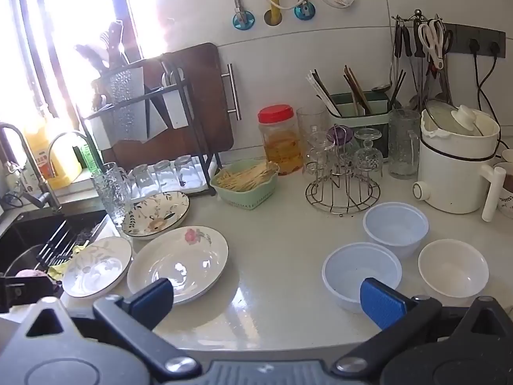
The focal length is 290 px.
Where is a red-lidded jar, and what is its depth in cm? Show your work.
Location: (276, 121)
Edges: (263, 143), (298, 136)
Size in pixels = √((298 - 263)² + (143 - 136)²) = 36 px
True size ≈ 9.2 cm
Distance = focal length × true size / size in pixels = 290 × 9.2 / 36 = 74.1 cm
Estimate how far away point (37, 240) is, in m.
0.939
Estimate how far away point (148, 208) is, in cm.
72.5
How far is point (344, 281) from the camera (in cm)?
44.0
